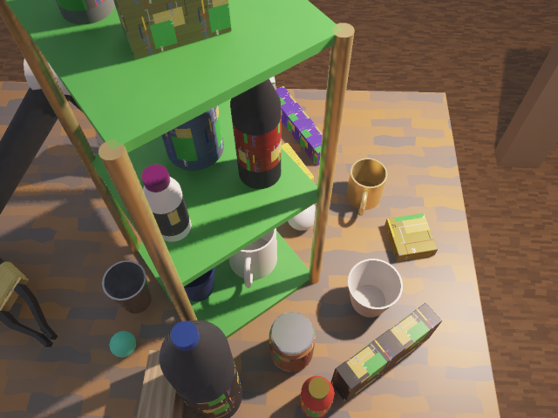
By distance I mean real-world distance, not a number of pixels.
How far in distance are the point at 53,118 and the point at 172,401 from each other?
1.514 ft

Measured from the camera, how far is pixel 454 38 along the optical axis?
2.63 metres

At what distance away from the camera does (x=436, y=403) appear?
834mm

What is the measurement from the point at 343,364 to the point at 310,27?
50.8cm

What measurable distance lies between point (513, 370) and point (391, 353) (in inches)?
47.21

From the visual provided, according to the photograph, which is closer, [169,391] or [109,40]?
[109,40]

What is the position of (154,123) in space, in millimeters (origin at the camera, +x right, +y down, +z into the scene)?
(-101, -70, 419)

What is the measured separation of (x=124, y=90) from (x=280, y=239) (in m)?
0.58

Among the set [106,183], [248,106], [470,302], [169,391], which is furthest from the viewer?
[470,302]

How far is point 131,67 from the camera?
453 mm

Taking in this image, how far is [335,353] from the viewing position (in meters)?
0.88

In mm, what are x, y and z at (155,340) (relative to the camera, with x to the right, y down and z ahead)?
(-213, 228, 892)

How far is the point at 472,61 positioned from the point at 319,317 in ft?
6.79

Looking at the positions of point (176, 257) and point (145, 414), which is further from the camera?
point (145, 414)

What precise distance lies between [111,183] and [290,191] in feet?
0.82

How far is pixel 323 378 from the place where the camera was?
29.73 inches

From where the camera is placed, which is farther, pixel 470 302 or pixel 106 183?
pixel 470 302

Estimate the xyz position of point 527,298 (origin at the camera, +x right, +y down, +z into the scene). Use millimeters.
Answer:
(911, 327, 1894)

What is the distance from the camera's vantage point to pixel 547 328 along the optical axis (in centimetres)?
183.4

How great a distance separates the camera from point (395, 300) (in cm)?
84.6

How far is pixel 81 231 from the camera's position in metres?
1.01

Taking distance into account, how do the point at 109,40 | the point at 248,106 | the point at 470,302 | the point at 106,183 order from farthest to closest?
the point at 470,302 → the point at 106,183 → the point at 248,106 → the point at 109,40

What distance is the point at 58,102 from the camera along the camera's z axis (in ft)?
2.08
